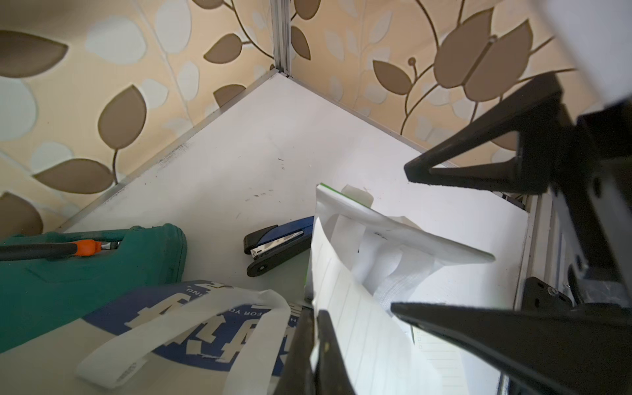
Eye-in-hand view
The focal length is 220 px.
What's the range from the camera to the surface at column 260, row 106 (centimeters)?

56.2 centimetres

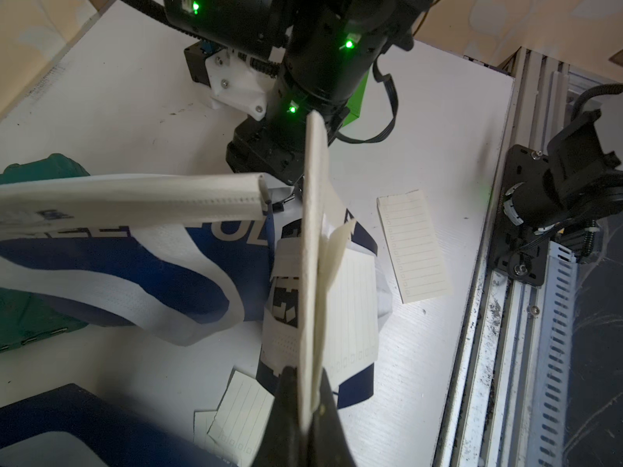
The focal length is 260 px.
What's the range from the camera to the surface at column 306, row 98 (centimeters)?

17.1 centimetres

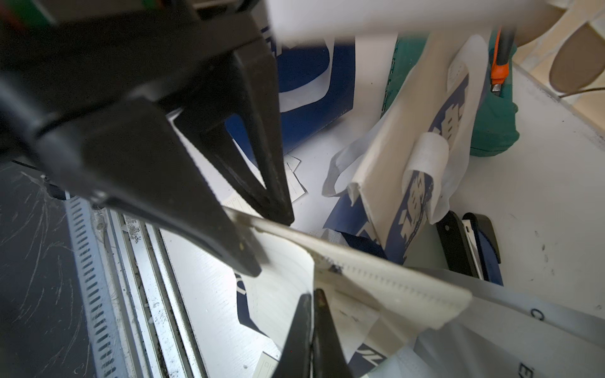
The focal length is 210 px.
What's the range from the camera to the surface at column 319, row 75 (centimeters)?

27.3 centimetres

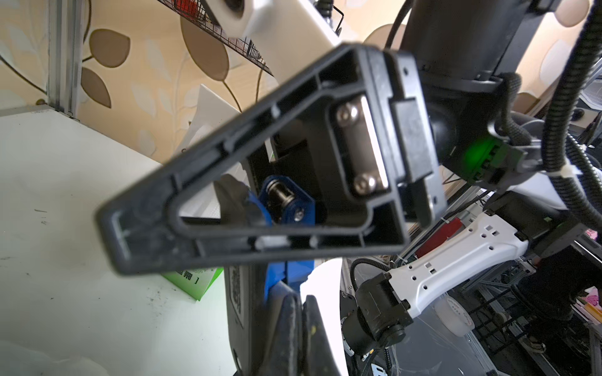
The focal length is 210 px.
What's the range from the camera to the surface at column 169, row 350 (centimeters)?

26.3 centimetres

